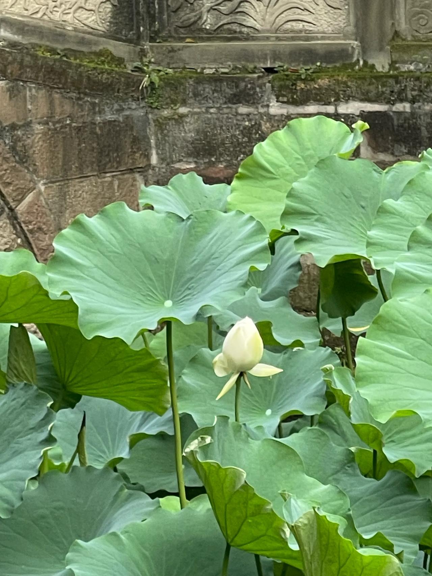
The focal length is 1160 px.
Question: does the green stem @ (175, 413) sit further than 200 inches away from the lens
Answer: no

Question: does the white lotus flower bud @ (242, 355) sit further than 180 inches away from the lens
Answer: no

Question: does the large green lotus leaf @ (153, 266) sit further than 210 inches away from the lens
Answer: no

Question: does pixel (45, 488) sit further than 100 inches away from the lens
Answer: no

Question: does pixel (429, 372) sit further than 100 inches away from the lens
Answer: no

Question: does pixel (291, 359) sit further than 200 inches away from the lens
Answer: no

